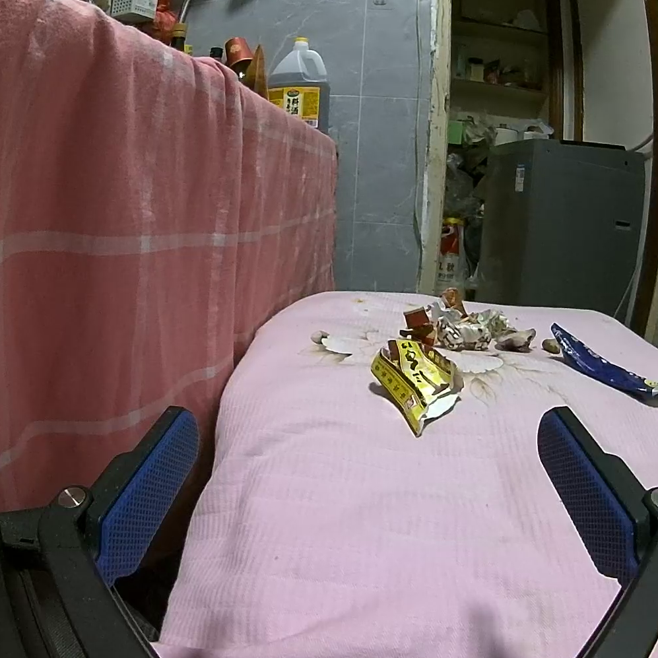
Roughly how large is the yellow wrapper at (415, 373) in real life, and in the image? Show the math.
Actual size: about 6.5 cm
Opposite edges: (392, 340), (444, 414)
Size in pixels = sqrt((444 - 392)^2 + (414 - 340)^2) = 90 px
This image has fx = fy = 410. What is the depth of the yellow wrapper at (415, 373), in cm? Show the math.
Distance = focal length * actual size / size in pixels = 410 * 6.5 / 90 = 29.6 cm
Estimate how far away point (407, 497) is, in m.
0.201
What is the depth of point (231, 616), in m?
0.124
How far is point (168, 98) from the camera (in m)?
0.195
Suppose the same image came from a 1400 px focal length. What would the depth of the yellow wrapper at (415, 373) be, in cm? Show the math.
Distance = focal length * actual size / size in pixels = 1400 * 6.5 / 90 = 101.1 cm
